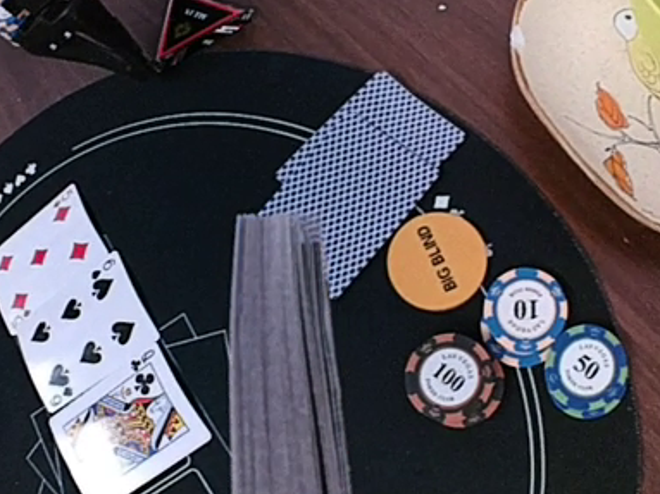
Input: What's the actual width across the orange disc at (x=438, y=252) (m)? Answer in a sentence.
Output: The estimated width of the orange disc at (x=438, y=252) is 0.048 metres.
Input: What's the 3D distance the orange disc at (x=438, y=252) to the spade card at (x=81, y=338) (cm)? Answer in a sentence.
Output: The orange disc at (x=438, y=252) and the spade card at (x=81, y=338) are 20.0 centimetres apart.
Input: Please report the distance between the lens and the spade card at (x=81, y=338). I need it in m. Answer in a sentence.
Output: In this image, the depth of the spade card at (x=81, y=338) is roughly 0.311 metres.
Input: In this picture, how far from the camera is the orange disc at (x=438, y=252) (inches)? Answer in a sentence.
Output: Measured from the camera, the orange disc at (x=438, y=252) is 10.9 inches away.
